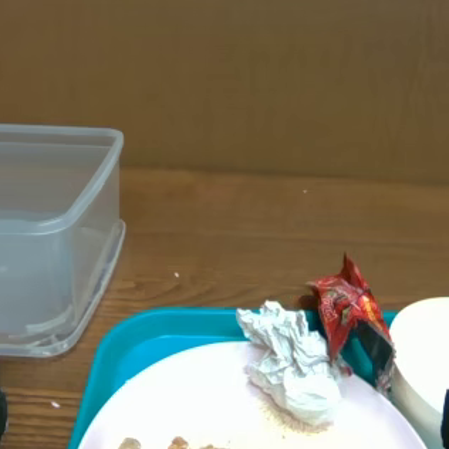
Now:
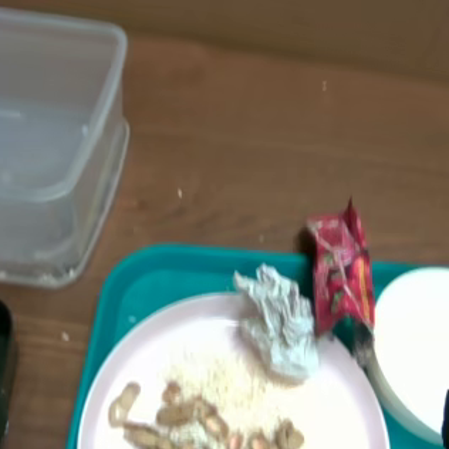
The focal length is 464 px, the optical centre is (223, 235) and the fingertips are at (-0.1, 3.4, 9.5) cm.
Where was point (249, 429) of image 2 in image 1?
out of view
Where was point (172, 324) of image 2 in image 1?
[173, 374]
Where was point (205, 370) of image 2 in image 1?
[213, 418]
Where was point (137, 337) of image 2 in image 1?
[135, 388]
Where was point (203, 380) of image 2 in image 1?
[213, 429]
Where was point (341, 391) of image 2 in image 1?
[373, 426]
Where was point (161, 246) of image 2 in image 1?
[159, 310]
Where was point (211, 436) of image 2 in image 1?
out of view
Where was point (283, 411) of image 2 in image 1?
out of view
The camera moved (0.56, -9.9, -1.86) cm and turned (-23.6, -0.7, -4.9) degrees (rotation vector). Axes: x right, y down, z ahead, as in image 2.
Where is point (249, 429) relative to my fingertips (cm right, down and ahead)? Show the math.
Match in image 1: out of view, so can't triangulate
Depth ≈ 28.1 cm
Right of the camera ≈ 1.6 cm
Down from the camera ≈ 11.9 cm
From the fingertips = (right, down, depth) - fingertips = (1.6, 11.9, 28.1) - (-0.1, 3.4, 9.5) = (1.7, 8.5, 18.6) cm
Is that point where the fingertips would close? no
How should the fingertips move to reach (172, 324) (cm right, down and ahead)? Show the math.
Match in image 1: (173, 374)
Lens distortion: small
Without the rotation = (173, 374) rotated by (23.6, 0.7, 4.9) degrees = (177, 174)
Disparity in y = 174 - 324 = -150 px
Pixels from centre = 174 - 235 = -61 px
Depth = (focal length · move down - pixels from centre · move ahead) / disparity = (464 · (-9.9) - (-61) · (-1.86)) / (-150) = (-4593.6 - 113.46) / (-150) = -4707.06 / (-150) = 31.4 cm
Right of the camera = (x - centre x) · depth / focal length = (172 - 223) · 31.4 / 464 = -3.5 cm
Down from the camera = (y - centre y) · depth / focal length = (324 - 235) · 31.4 / 464 = 6.0 cm
From the fingertips = (right, down, depth) - fingertips = (-3.5, 6.0, 31.4) - (-0.1, 3.4, 9.5) = (-3.4, 2.6, 21.9) cm
Is that point where the fingertips would close? no
